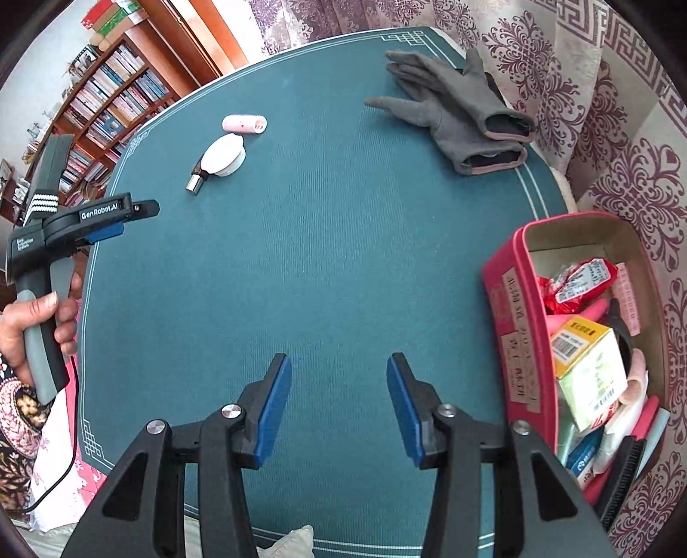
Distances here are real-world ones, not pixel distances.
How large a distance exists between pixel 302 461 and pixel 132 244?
408 mm

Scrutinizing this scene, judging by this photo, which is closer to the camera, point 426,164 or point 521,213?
point 521,213

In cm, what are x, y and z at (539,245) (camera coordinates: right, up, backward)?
(16.7, 3.1, -17.8)

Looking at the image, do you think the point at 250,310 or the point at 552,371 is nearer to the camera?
the point at 552,371

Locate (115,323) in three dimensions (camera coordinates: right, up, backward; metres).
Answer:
(-0.354, -0.063, -0.291)

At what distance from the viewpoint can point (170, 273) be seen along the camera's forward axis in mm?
281

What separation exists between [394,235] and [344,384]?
13.3 cm

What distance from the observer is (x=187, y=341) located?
0.802ft

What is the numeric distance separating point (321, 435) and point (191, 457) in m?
0.146

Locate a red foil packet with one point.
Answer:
(578, 283)

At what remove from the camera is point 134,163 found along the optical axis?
418mm

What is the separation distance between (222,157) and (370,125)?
190 millimetres

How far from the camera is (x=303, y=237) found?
0.246 meters

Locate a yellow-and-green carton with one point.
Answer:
(591, 365)

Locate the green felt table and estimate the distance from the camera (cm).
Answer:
(326, 266), 23.2 cm

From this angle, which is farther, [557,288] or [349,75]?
[349,75]

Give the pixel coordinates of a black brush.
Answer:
(623, 473)

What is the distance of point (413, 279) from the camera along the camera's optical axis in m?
0.210

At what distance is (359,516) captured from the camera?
0.499 ft

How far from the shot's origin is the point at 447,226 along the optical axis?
0.709 feet

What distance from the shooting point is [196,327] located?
0.810ft
